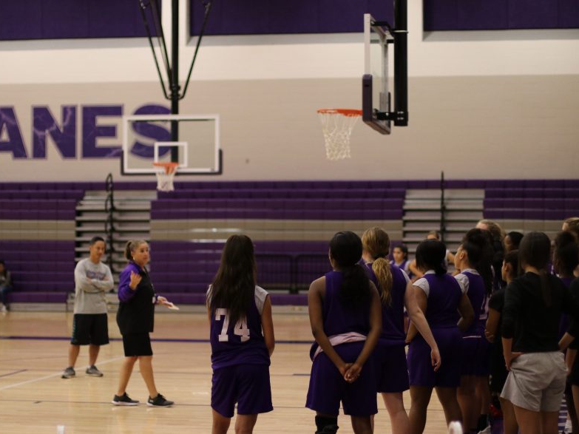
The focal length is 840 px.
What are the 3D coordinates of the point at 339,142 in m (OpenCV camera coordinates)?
(1.12, -1.69, 18.96)

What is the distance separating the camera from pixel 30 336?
14037 millimetres

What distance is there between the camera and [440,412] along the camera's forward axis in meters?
7.87

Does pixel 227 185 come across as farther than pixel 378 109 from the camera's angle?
Yes

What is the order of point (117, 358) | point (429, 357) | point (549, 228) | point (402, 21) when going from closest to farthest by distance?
point (429, 357) < point (402, 21) < point (117, 358) < point (549, 228)

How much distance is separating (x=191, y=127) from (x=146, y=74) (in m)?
5.67

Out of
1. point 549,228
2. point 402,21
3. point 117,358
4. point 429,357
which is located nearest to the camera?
point 429,357

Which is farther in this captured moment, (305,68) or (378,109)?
(305,68)

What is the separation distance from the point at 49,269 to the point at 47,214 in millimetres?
1300

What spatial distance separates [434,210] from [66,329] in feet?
27.6

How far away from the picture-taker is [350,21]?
1980 cm

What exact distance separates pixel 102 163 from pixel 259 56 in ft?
15.3

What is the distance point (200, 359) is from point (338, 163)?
9205mm

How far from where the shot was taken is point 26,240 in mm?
19967

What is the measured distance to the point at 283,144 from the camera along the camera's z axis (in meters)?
19.8

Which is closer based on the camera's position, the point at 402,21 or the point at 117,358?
the point at 402,21

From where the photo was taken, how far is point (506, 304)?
15.3ft

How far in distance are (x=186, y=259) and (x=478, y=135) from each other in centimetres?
729

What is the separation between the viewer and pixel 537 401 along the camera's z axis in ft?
15.2

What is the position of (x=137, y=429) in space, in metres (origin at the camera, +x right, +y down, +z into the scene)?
(-1.30, 1.81, 7.16)

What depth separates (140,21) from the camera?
20545 millimetres

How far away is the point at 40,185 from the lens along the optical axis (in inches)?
807

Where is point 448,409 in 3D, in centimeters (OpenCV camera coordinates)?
(109, 131, 571)
